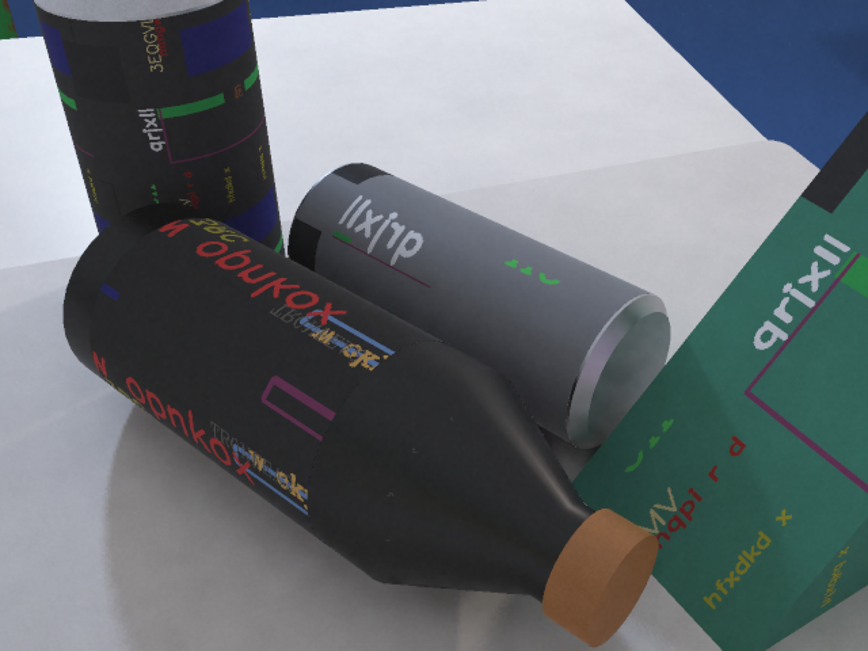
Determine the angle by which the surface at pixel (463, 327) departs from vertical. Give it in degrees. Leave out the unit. 22
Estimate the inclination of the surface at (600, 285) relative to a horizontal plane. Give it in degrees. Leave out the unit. 7
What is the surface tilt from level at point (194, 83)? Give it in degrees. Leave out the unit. 90
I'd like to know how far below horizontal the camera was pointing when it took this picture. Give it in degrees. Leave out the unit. 38
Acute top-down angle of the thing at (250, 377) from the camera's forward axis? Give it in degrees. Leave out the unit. 47
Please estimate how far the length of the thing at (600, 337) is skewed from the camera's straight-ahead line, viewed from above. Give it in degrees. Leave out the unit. 46
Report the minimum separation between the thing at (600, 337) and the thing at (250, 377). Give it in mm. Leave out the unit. 14
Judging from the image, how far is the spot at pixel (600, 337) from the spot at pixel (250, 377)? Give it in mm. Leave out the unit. 98
